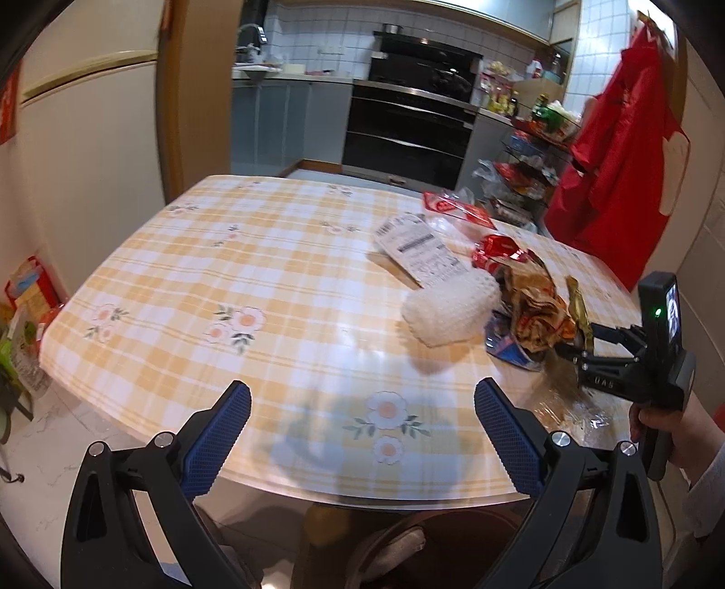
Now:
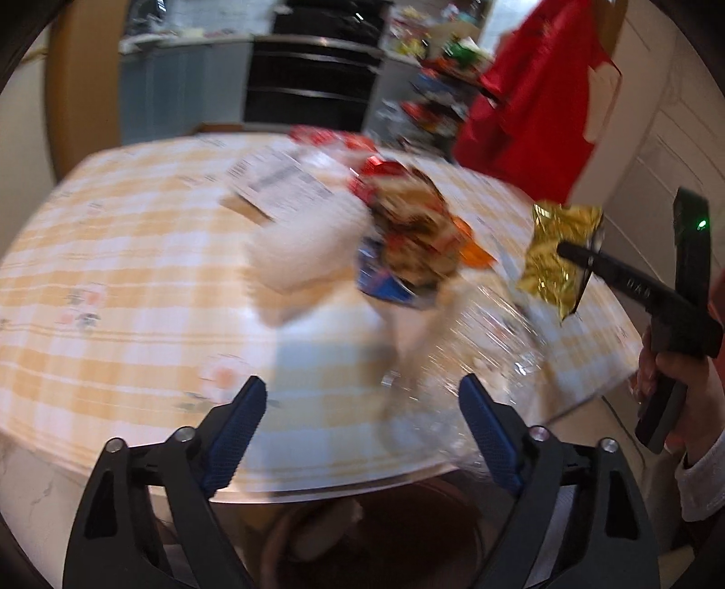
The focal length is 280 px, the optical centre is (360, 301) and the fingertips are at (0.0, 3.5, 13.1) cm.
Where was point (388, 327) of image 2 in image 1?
[506, 383]
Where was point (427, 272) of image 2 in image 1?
[542, 344]
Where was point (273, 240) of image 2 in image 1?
[432, 304]
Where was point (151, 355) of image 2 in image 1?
[317, 383]
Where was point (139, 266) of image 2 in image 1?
[294, 301]
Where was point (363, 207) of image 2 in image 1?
[493, 283]
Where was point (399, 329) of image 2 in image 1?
[513, 386]
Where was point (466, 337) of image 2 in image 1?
[560, 397]
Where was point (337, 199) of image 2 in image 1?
[472, 272]
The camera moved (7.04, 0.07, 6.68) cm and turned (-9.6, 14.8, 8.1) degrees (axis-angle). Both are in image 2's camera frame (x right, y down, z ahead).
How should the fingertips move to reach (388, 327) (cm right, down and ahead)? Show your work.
Match in image 1: (506, 383)
Lens distortion: too large to triangulate
Depth by eye ≈ 24.8 cm
Right of the camera = (x − centre x) × depth ÷ focal length = (388 − 360) × 24.8 ÷ 280 = 2.5 cm
Down from the camera = (y − centre y) × depth ÷ focal length = (327 − 301) × 24.8 ÷ 280 = 2.3 cm
Offset = (right, down, depth) − fingertips = (2.5, 2.3, 24.8) − (0.0, 3.5, 13.1) = (2.5, -1.2, 11.7) cm
Between the fingers? no
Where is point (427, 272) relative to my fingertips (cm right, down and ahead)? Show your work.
Match in image 1: (542, 344)
Lens distortion: too large to triangulate
Depth by eye ≈ 22.3 cm
Right of the camera ≈ 5.5 cm
Down from the camera ≈ -2.3 cm
Offset = (right, down, depth) − fingertips = (5.5, -2.3, 22.3) − (0.0, 3.5, 13.1) = (5.5, -5.8, 9.2) cm
Between the fingers? no
